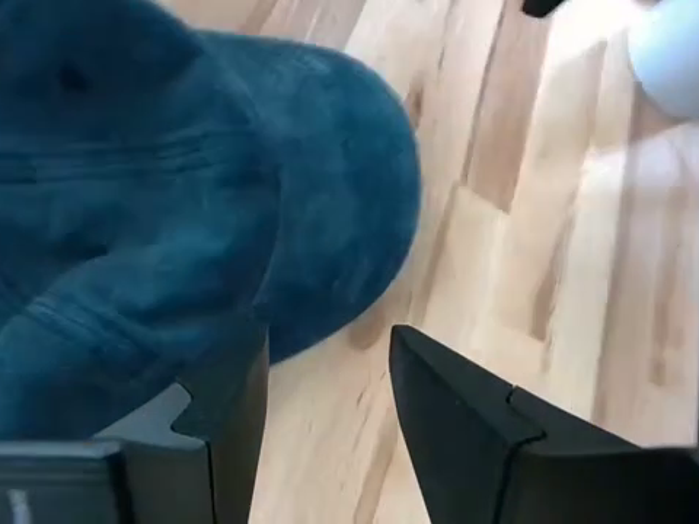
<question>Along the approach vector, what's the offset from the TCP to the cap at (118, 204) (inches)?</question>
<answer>2.2 in.</answer>
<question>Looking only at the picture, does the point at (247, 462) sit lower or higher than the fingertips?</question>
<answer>Lower.</answer>
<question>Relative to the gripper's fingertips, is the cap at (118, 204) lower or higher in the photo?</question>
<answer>Higher.</answer>
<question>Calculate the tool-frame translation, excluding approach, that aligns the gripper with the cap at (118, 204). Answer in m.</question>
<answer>Left: 0.068 m, up: 0.022 m.</answer>
